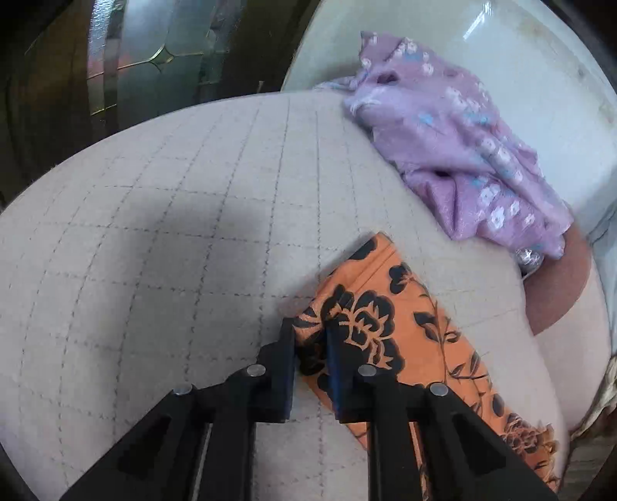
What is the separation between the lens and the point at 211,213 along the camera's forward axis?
0.458 ft

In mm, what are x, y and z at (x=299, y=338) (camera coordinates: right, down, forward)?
(-6, 37, 111)

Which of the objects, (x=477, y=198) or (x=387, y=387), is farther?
(x=477, y=198)

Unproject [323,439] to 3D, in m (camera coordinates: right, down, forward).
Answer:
(0.007, 0.094, 0.100)

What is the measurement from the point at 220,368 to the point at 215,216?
0.090 m

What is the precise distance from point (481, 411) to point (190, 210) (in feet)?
0.863

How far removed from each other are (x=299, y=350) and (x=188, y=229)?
96 mm

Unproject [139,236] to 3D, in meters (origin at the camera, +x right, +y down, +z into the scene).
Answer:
(-0.104, -0.015, 0.116)

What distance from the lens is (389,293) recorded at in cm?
14.0

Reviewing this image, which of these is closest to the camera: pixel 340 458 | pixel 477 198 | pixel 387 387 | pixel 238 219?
pixel 387 387

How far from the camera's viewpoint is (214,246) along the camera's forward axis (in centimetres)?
13.2

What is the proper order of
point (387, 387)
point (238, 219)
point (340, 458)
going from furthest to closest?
point (238, 219)
point (340, 458)
point (387, 387)

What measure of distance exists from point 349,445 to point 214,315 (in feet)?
0.342

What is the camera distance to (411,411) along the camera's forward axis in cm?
6.3

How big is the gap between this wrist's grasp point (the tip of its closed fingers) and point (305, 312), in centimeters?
1.5

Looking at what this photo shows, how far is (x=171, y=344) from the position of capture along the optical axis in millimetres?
101

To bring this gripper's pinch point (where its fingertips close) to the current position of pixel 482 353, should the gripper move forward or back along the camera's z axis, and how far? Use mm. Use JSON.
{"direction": "forward", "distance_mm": 35}

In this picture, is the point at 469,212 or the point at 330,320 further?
the point at 469,212

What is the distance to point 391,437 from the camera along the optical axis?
46 mm

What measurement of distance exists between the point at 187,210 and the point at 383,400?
145mm

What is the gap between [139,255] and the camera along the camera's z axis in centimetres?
11.2

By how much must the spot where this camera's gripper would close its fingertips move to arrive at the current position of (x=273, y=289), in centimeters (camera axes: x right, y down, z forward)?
(-2.1, -1.9, 0.2)

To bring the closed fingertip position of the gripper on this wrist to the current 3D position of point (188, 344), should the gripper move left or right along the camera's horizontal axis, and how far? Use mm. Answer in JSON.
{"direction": "left", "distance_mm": 62}

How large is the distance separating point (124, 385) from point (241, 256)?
101mm

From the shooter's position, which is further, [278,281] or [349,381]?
[278,281]

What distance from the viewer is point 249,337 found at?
119mm

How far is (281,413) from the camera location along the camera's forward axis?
6.3 centimetres
